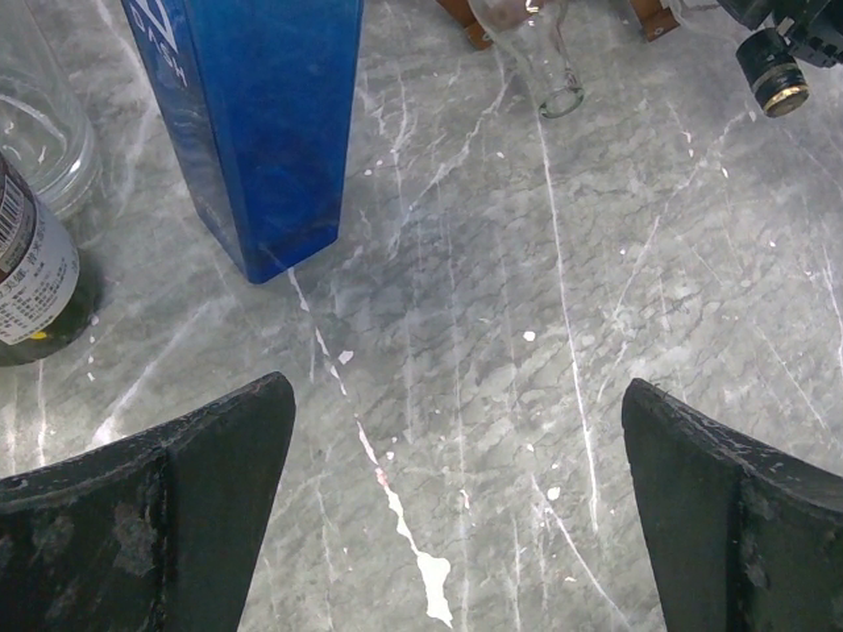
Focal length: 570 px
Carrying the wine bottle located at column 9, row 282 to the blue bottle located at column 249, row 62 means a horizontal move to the right in the frame.
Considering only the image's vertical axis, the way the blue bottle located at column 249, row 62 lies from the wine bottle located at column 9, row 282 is up.
